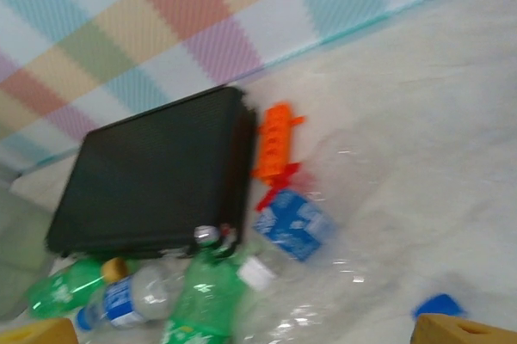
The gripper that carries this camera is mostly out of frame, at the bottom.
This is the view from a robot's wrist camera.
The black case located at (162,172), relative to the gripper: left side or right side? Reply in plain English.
The side of the gripper that the black case located at (162,172) is on is the left.
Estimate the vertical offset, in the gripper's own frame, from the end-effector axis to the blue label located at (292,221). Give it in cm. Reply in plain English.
The TCP, moving up or down in the gripper frame to center on the blue label located at (292,221), needs to go 6.3 centimetres down.
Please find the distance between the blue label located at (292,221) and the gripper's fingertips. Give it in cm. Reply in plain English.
Measured from the fingertips, the blue label located at (292,221) is 19.7 centimetres away.
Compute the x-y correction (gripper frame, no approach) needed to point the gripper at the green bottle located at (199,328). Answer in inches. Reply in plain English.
In the tool frame, pointing the fingers straight at the green bottle located at (199,328) calls for a shift of 1.4 inches to the left and 6.0 inches down.
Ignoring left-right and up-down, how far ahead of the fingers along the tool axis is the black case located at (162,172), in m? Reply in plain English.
To be level with the black case located at (162,172), the gripper must still advance 0.308 metres.
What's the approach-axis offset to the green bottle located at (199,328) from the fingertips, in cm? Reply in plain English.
Ignoring sideways offset, the green bottle located at (199,328) is ahead of the fingertips along the gripper's pointing direction by 15.0 centimetres.
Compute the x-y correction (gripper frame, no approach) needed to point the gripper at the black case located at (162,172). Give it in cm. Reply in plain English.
To center the black case located at (162,172) on the tool axis, the gripper moves 9.2 centimetres to the left and 6.7 centimetres down.
